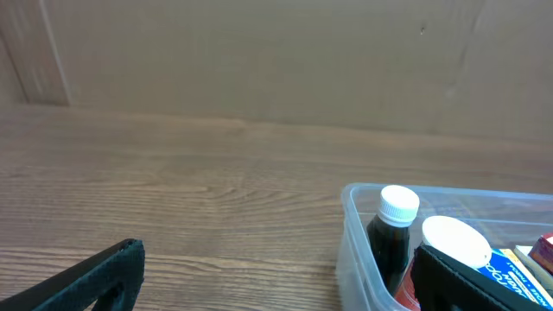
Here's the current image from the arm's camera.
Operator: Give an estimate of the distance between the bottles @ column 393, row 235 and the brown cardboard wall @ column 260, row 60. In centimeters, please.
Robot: I'd say 43.3 cm.
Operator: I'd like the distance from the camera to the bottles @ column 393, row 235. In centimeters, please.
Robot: Roughly 21.9 cm from the viewpoint.
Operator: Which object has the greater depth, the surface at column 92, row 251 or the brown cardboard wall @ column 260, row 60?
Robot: The brown cardboard wall @ column 260, row 60 sits farther back.
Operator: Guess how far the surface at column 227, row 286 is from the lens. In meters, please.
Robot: Looks like 0.267 m.
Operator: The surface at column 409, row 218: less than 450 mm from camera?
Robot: Yes.
